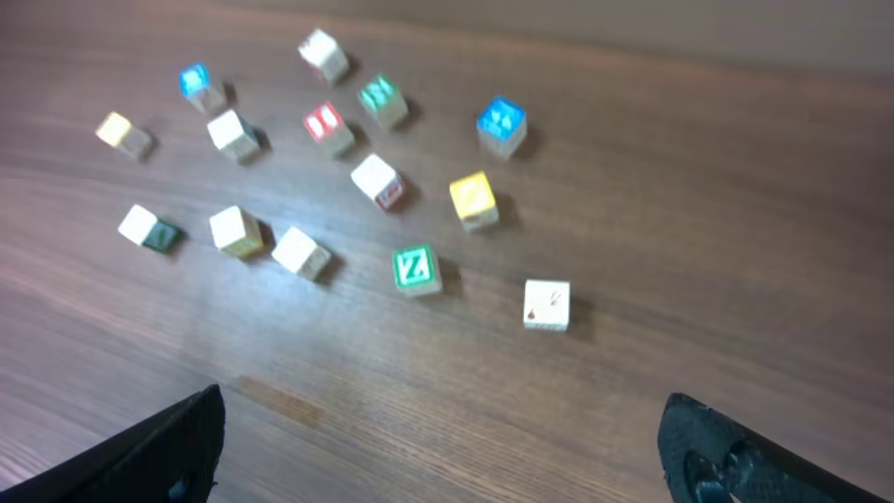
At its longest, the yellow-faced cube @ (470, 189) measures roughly 4 cm.
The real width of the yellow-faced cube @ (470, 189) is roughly 3 cm.
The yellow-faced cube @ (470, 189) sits 36 cm from the camera.
